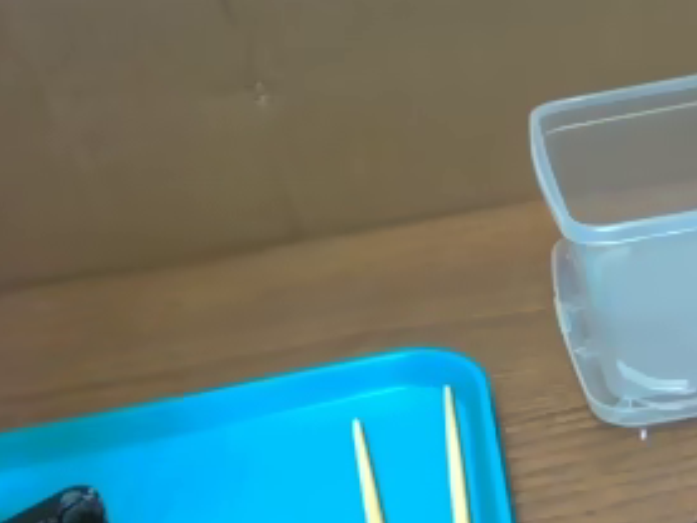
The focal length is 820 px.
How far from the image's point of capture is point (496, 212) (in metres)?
0.623

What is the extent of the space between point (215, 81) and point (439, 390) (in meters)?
0.303

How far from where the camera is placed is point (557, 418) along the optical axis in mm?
389

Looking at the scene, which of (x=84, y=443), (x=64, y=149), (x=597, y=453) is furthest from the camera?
(x=64, y=149)

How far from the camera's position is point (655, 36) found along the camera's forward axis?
0.550 m

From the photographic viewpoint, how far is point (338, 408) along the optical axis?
1.449ft

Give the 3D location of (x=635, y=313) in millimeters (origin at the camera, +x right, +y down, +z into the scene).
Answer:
(127, 23, 347)

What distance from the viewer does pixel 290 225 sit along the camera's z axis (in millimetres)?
660

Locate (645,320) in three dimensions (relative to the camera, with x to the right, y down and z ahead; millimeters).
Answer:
(132, 27, 348)

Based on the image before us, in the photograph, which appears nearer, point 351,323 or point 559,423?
point 559,423

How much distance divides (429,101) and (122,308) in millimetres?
271

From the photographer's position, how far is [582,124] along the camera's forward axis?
45.9 centimetres

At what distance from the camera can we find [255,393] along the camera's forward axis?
1.503ft

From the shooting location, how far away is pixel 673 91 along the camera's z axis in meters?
0.449

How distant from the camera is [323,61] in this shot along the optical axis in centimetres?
59.2

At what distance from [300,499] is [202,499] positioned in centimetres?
5.2

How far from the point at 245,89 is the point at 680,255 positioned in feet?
1.229

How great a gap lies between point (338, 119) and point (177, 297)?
0.175m

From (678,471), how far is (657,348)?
0.183 feet

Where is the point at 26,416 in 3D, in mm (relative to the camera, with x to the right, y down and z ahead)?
(-186, 91, 529)

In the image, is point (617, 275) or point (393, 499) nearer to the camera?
point (617, 275)

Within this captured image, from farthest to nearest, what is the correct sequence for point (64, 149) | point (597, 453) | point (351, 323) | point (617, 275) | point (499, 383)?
1. point (64, 149)
2. point (351, 323)
3. point (499, 383)
4. point (597, 453)
5. point (617, 275)

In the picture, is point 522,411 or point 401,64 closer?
point 522,411
